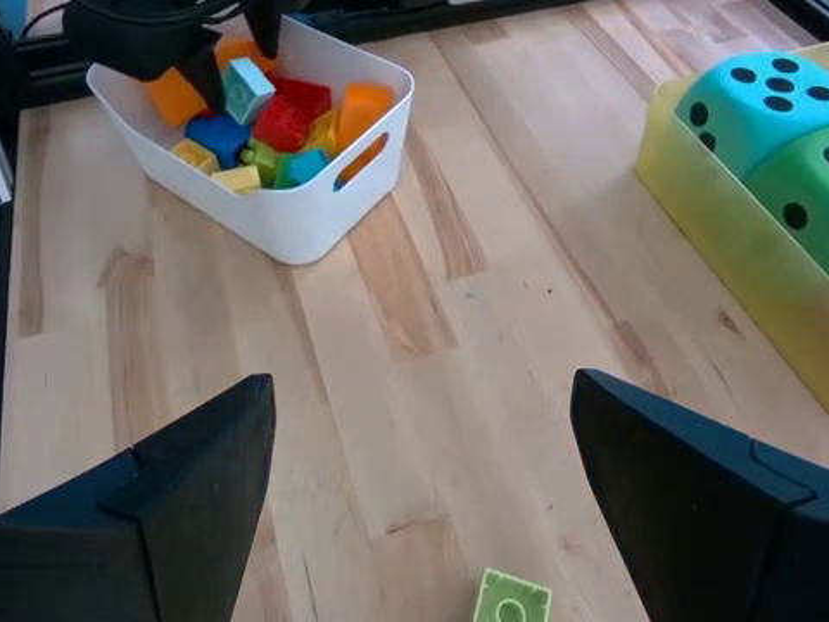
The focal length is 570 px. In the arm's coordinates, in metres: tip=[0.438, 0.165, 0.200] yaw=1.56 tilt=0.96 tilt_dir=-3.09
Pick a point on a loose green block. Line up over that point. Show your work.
Loose green block: pixel (508, 598)
Where the gripper would land: (435, 576)
Gap right in the image ~ 0.033 m
Gap up in the image ~ -0.012 m
Image right, in the arm's axes = (cos(yaw), sin(yaw)) = (cos(1.56), sin(1.56)) = (0.011, 1.000)
Image up, in the arm's axes = (-sin(yaw), cos(yaw)) = (-1.000, 0.011)
Move = gap right * image right + gap up * image up = 0.033 * (0.011, 1.000) + (-0.012) * (-1.000, 0.011) = (0.012, 0.033) m
Target = tip + move = (0.438, 0.165) + (0.012, 0.033) = (0.450, 0.198) m
Length of the move = sqrt(0.012**2 + 0.033**2) = 0.035 m
Already lined up (within 0.02 m)? 0.035 >= 0.02, so no
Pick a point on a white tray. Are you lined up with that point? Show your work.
White tray: pixel (287, 222)
Where the gripper would land: (435, 576)
Gap right in the image ~ -0.082 m
Gap up in the image ~ 0.188 m
Image right, in the arm's axes = (cos(yaw), sin(yaw)) = (cos(1.56), sin(1.56)) = (0.011, 1.000)
Image up, in the arm's axes = (-sin(yaw), cos(yaw)) = (-1.000, 0.011)
Move = gap right * image right + gap up * image up = -0.082 * (0.011, 1.000) + 0.188 * (-1.000, 0.011) = (-0.189, -0.080) m
Target = tip + move = (0.438, 0.165) + (-0.189, -0.080) = (0.249, 0.085) m
Length of the move = sqrt((-0.189)**2 + (-0.080)**2) = 0.205 m
Lined up (within 0.02 m)? 0.205 >= 0.02, so no
